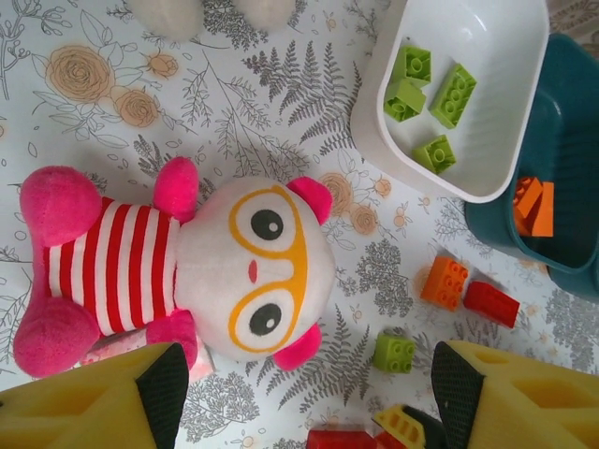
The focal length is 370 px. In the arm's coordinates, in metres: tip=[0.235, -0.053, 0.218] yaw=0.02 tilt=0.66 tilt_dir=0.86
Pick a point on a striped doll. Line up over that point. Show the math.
Striped doll: pixel (187, 271)
Where the gripper would land: (203, 290)
Error right in the picture ≈ -0.008 m
Error up in the picture ≈ 0.011 m
Picture right, in the arm's axes = (cos(yaw), sin(yaw)) = (cos(0.02), sin(0.02)) = (1.000, 0.020)
Picture up, in the arm's axes = (-sin(yaw), cos(yaw)) = (-0.020, 1.000)
Move = error right * picture right + error up * picture up = -0.008 * (1.000, 0.020) + 0.011 * (-0.020, 1.000) = (-0.008, 0.011) m
Goal = tip + move = (0.235, -0.053) + (-0.008, 0.011) = (0.227, -0.042) m
Distance to move = sqrt((-0.008)^2 + 0.011^2) = 0.014 m
Already lined up (within 0.02 m)? 0.014 < 0.02, so yes
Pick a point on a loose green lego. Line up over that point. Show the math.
Loose green lego: pixel (394, 353)
Where the gripper would land: (203, 290)
Error right in the picture ≈ 0.185 m
Error up in the picture ≈ -0.080 m
Picture right, in the arm's axes = (cos(yaw), sin(yaw)) = (cos(0.02), sin(0.02)) = (1.000, 0.020)
Picture up, in the arm's axes = (-sin(yaw), cos(yaw)) = (-0.020, 1.000)
Move = error right * picture right + error up * picture up = 0.185 * (1.000, 0.020) + (-0.080) * (-0.020, 1.000) = (0.187, -0.076) m
Goal = tip + move = (0.235, -0.053) + (0.187, -0.076) = (0.422, -0.129) m
Distance to move = sqrt(0.187^2 + (-0.076)^2) = 0.202 m
Already lined up (within 0.02 m)? 0.202 >= 0.02, so no
